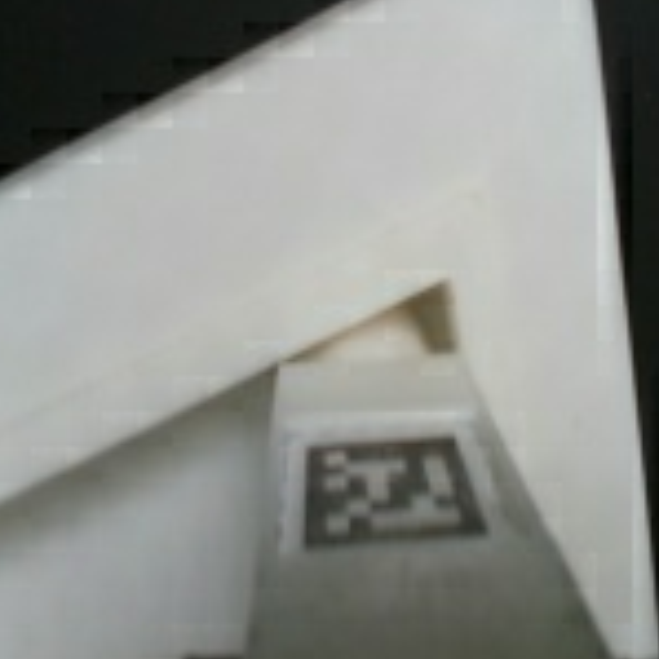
<question>Please report the distance between the lens and point (347,50).</question>
<answer>about 0.104 m</answer>
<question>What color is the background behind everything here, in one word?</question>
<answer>Black</answer>
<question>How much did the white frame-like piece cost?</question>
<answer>Can't tell from a photo.</answer>
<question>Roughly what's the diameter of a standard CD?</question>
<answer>A standard CD is about 12 cm across.</answer>
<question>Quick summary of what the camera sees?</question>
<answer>A blurry close-up of a white angled frame-like piece against a dark background, with a grey part bearing a square black-and-white marker in front of it.</answer>
